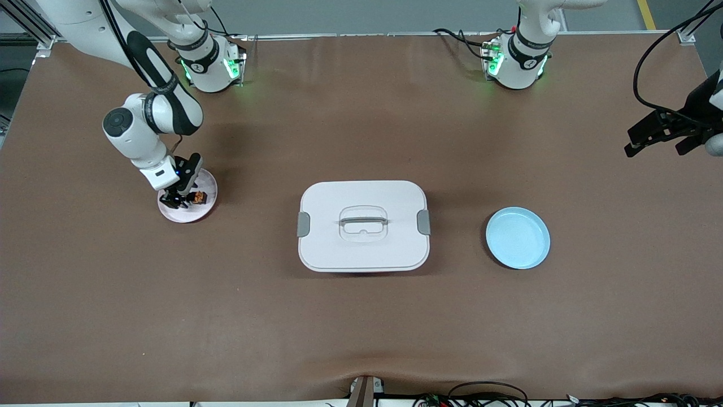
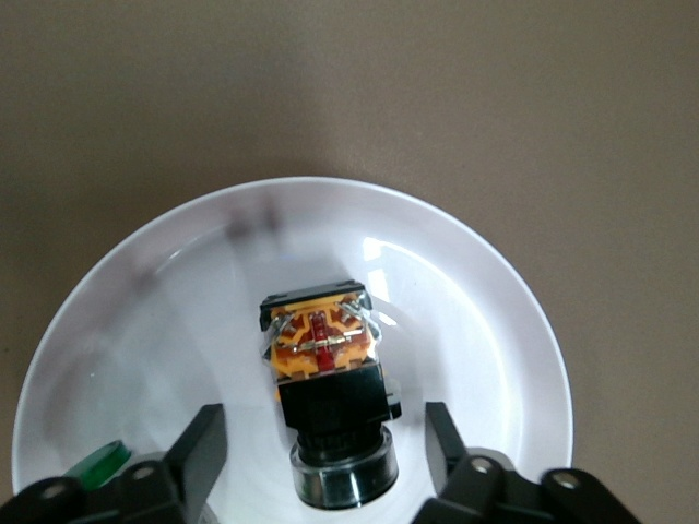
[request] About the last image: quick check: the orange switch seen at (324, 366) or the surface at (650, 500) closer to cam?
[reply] the orange switch seen at (324, 366)
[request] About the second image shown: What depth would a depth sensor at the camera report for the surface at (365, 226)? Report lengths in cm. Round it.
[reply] 14 cm
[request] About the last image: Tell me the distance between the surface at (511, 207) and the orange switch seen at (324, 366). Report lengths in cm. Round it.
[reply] 9 cm
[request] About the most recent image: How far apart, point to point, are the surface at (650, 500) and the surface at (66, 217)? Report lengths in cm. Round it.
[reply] 25 cm
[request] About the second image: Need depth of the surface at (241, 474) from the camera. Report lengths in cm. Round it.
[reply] 15 cm
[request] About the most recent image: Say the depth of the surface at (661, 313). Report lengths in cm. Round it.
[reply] 17 cm
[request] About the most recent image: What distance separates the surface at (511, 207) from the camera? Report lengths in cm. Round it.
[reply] 16 cm
